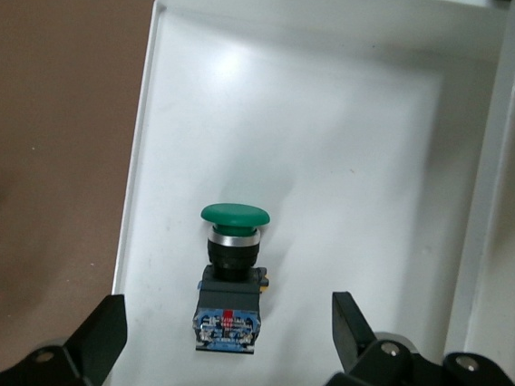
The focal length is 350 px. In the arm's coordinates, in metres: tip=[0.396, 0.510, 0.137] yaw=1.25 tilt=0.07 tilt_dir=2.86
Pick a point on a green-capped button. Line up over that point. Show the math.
Green-capped button: at (233, 218)
Spot straight below the gripper: (231, 283)
Offset right in the picture ≈ 0.001 m
Offset up in the picture ≈ 0.035 m
Picture right, in the arm's axes = (cos(yaw), sin(yaw)) = (cos(1.25), sin(1.25)) = (0.315, 0.949)
Picture up, in the arm's axes = (-sin(yaw), cos(yaw)) = (-0.949, 0.315)
Move = offset right * picture right + offset up * picture up = 0.001 * (0.315, 0.949) + 0.035 * (-0.949, 0.315) = (-0.033, 0.012) m
Target = tip + move = (0.396, 0.510) + (-0.033, 0.012) = (0.363, 0.522) m
Distance to move = sqrt((-0.033)^2 + 0.012^2) = 0.035 m
Lined up before the move (within 0.02 m)? 0.035 >= 0.02, so no
